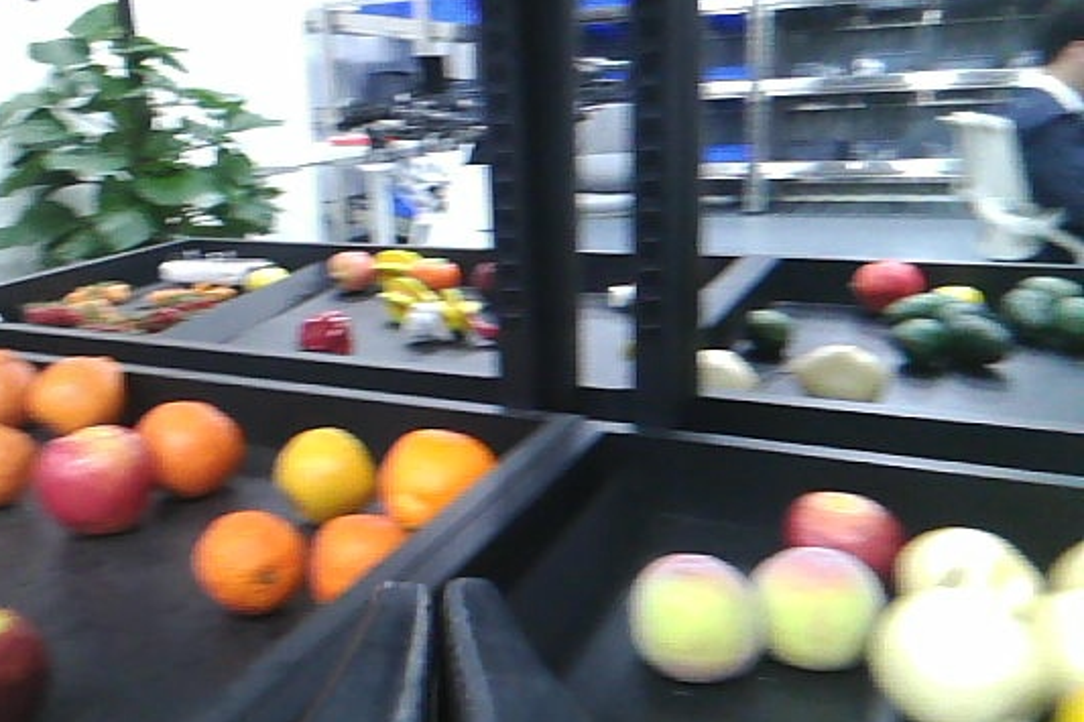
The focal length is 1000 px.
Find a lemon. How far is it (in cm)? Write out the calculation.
Pixel: (322, 468)
Edges: (291, 438), (360, 507)
Apparent size = √((360 - 291)² + (507 - 438)²) = 98 px
Physical size ≈ 8.6 cm
Distance from the camera = focal length · physical size / apparent size = 1000 · 8.6 / 98 = 87.8 cm
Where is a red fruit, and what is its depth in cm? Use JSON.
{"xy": [877, 283], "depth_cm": 142.0}
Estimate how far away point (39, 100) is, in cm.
292.2
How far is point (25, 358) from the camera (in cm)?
121.2
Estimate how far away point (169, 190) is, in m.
2.73
